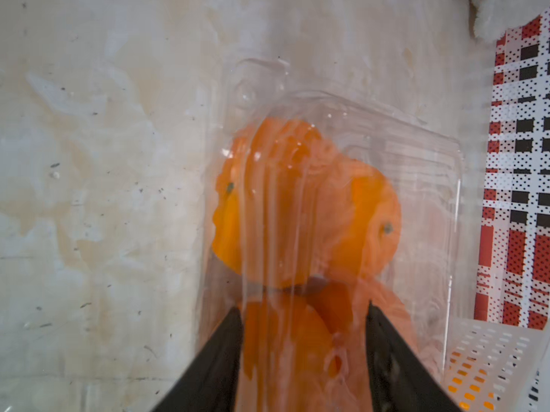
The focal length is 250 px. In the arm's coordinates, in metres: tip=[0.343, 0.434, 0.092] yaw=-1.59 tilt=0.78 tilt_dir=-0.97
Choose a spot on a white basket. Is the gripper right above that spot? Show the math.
White basket: at (501, 375)
Going straight down, the gripper lands at: (221, 266)
Offset right in the picture ≈ 0.203 m
Offset up in the picture ≈ -0.104 m
Picture right, in the arm's axes = (cos(yaw), sin(yaw)) = (cos(-1.59), sin(-1.59)) = (-0.019, -1.000)
Picture up, in the arm's axes = (-sin(yaw), cos(yaw)) = (1.000, -0.019)
Move = offset right × picture right + offset up × picture up = 0.203 × (-0.019, -1.000) + (-0.104) × (1.000, -0.019) = (-0.108, -0.201) m
Goal = tip + move = (0.343, 0.434) + (-0.108, -0.201) = (0.235, 0.233) m
Distance to move = √((-0.108)² + (-0.201)²) = 0.228 m
Lined up (within 0.02 m)? 0.228 ≥ 0.02, so no
